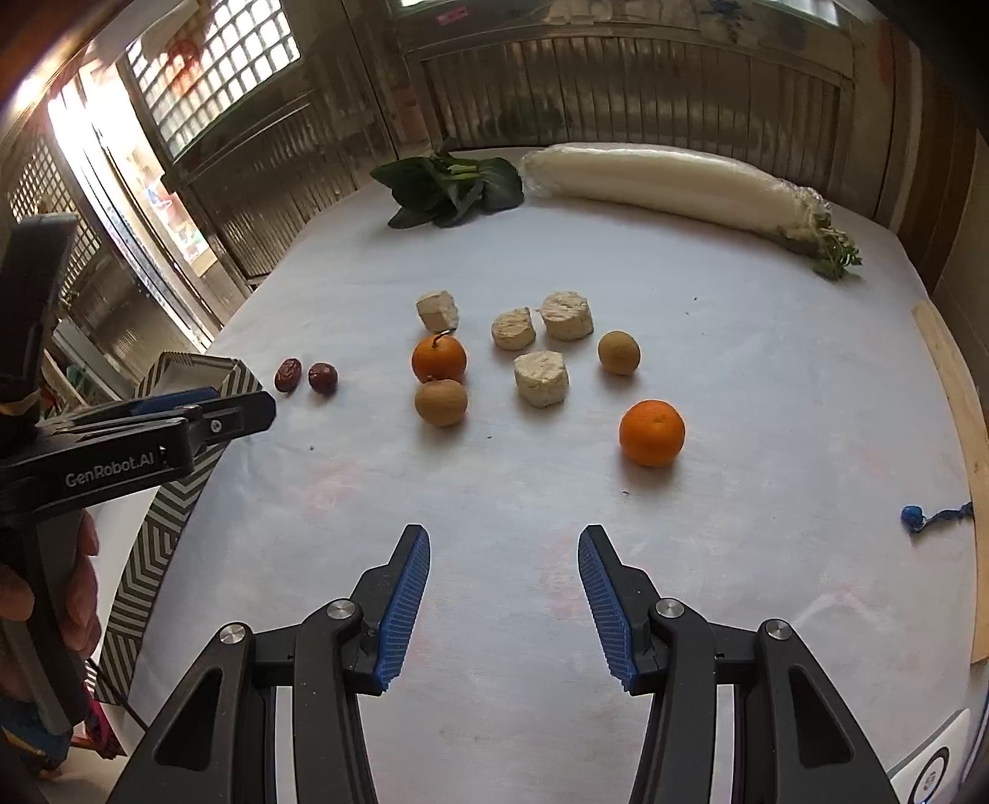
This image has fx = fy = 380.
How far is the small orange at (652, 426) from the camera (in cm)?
17.6
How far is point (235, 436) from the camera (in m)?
0.138
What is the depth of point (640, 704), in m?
0.121
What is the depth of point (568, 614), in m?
0.150
